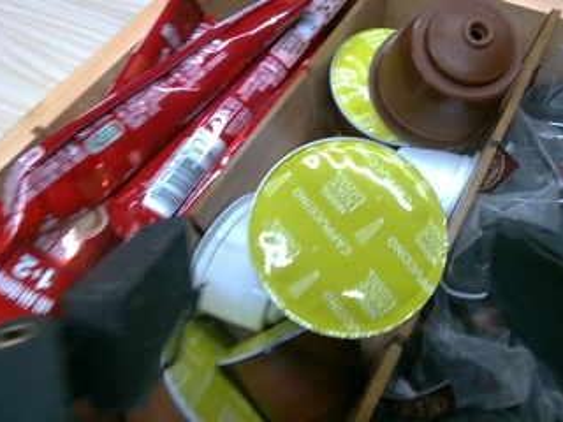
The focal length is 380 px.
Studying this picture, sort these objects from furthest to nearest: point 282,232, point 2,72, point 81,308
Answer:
point 2,72 > point 282,232 > point 81,308

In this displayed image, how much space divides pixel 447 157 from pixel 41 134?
0.145m

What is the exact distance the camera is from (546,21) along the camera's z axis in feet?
0.453

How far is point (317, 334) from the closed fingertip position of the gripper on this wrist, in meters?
0.032

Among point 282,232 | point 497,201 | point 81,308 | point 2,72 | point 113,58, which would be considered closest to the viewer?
point 81,308

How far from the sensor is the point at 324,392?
0.115 metres

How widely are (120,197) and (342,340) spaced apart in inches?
3.43

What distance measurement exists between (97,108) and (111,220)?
0.037m

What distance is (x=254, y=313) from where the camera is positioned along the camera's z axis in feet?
0.423

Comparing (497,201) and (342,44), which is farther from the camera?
(342,44)

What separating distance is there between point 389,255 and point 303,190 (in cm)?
2.9

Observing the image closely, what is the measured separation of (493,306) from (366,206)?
0.159 ft

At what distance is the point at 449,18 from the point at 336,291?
0.303 ft

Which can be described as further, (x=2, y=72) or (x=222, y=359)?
(x=2, y=72)

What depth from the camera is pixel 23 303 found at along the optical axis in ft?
0.433

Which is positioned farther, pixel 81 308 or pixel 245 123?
pixel 245 123

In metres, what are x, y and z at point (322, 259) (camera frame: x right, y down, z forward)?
(0.011, 0.013, 0.099)

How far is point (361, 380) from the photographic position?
0.392ft

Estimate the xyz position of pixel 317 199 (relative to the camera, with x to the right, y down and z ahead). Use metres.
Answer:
(0.010, -0.003, 0.103)

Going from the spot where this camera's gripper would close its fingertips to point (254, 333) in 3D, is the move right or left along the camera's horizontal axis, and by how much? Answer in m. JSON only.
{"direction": "left", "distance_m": 0.025}

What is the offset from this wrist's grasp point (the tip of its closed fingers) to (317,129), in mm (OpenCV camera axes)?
(0, -42, 52)

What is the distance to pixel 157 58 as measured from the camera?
0.489ft

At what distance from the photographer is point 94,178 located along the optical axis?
129 mm

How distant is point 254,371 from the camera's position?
4.66 inches

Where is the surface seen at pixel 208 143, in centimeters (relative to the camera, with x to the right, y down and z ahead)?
(-2.5, -2.4, 13.4)

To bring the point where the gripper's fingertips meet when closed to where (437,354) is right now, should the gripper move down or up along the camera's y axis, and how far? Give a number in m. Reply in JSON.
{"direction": "down", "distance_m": 0.034}

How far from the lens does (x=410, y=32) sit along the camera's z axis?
121mm
